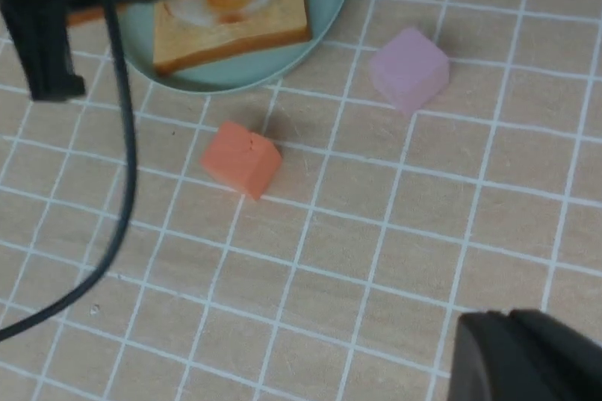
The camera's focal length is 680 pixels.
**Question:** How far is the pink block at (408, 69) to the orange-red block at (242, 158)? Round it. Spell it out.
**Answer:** Twelve centimetres

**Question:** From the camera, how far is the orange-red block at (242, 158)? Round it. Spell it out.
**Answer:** Forty-three centimetres

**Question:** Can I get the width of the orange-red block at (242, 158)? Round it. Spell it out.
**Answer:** Five centimetres

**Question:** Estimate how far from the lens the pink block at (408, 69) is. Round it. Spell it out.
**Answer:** Forty-two centimetres

